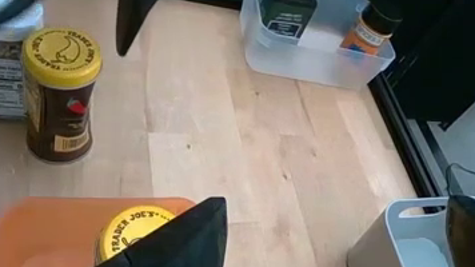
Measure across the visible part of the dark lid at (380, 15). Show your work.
Real size ≈ 4.3 cm
Endpoints: (367, 5), (396, 28)
Apparent size = √((396 − 367)² + (28 − 5)²) = 37 px
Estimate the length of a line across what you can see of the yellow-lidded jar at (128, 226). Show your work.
Real size ≈ 3.9 cm
Endpoints: (96, 246), (160, 207)
Apparent size = √((160 − 96)² + (246 − 207)²) = 75 px
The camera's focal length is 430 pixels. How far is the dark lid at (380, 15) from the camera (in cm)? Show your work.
Distance from the camera = focal length × real size ÷ apparent size = 430 × 4.3 ÷ 37 = 50.0 cm
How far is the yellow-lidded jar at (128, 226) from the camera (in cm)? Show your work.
Distance from the camera = focal length × real size ÷ apparent size = 430 × 3.9 ÷ 75 = 22.4 cm
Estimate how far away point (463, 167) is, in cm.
202.8
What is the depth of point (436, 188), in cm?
50.3
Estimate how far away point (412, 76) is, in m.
1.751
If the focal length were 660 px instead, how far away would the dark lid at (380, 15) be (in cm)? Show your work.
Distance from the camera = focal length × real size ÷ apparent size = 660 × 4.3 ÷ 37 = 76.7 cm
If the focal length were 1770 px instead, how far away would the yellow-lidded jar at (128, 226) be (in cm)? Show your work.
Distance from the camera = focal length × real size ÷ apparent size = 1770 × 3.9 ÷ 75 = 92.0 cm
